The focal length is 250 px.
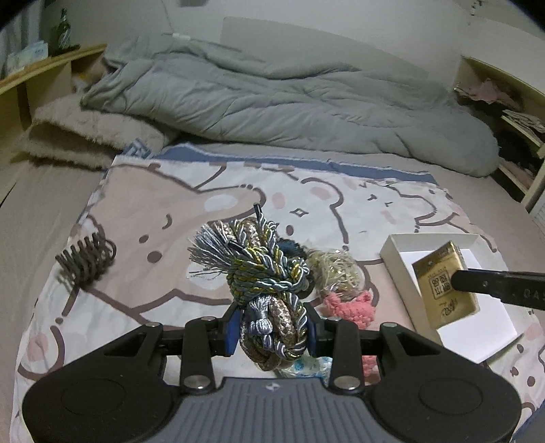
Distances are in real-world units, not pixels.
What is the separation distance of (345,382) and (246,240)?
0.104 metres

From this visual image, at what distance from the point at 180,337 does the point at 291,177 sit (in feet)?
1.709

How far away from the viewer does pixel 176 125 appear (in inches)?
24.02

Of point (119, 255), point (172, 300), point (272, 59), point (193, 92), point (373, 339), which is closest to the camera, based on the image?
point (373, 339)

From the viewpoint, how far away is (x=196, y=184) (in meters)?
0.513

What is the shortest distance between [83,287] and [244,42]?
3.790 ft

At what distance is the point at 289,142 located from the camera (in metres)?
0.725

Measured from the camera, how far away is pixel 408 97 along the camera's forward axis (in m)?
0.926

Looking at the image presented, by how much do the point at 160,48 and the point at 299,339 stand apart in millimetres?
986

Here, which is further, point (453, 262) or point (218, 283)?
point (218, 283)

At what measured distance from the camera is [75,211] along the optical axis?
419 millimetres

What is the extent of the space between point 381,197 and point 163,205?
0.508m

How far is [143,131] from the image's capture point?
1.844ft

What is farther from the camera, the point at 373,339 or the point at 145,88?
the point at 145,88

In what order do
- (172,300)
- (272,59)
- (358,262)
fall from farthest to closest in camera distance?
1. (272,59)
2. (358,262)
3. (172,300)

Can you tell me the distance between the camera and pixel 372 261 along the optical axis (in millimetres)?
442

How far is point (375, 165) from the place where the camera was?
74.2 cm

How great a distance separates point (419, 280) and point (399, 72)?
139.7 centimetres

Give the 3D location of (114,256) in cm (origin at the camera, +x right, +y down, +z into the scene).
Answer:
(-24.5, 1.1, 34.0)

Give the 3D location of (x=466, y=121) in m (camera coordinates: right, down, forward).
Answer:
(1.002, -0.659, 0.903)

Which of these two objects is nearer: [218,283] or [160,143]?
[218,283]

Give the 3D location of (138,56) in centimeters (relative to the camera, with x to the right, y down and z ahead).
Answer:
(-45.7, -65.6, 58.7)

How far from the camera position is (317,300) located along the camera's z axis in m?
0.363
